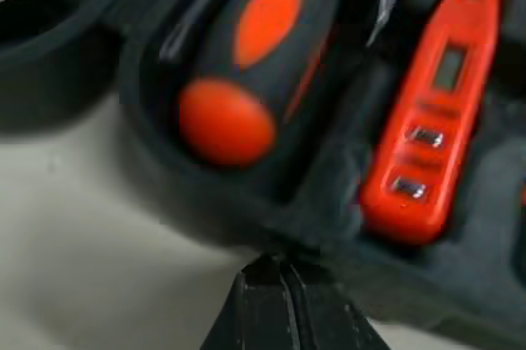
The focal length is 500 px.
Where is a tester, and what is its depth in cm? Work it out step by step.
Location: (440, 118)
Endpoints: (404, 79), (480, 101)
Size in the image = sqrt((480 - 404)^2 + (101 - 79)^2) = 79 px
True size: about 1.7 cm
Distance from the camera = focal length * true size / size in the image = 500 * 1.7 / 79 = 10.8 cm
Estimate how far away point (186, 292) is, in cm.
10.0
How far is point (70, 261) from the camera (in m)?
0.10
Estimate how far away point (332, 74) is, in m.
0.12
